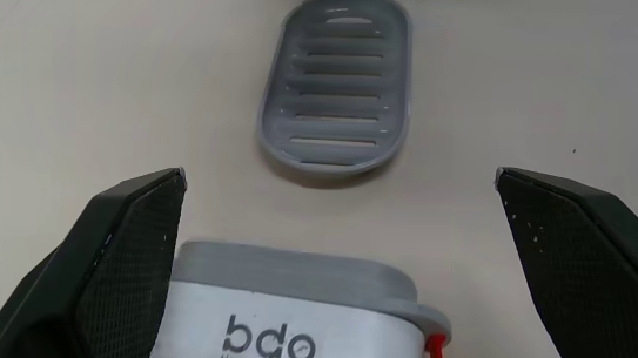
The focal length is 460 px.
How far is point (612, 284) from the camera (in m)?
0.07
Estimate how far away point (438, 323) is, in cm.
10.7
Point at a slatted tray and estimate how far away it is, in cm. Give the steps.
Position in the image: (336, 83)
Edges: (268, 79), (410, 88)
Apparent size = sqrt((410 - 268)^2 + (88 - 79)^2) = 142 px
Physical size: about 5.7 cm
Depth = focal length * physical size / apparent size = 460 * 5.7 / 142 = 18.5 cm
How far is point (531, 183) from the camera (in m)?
0.09
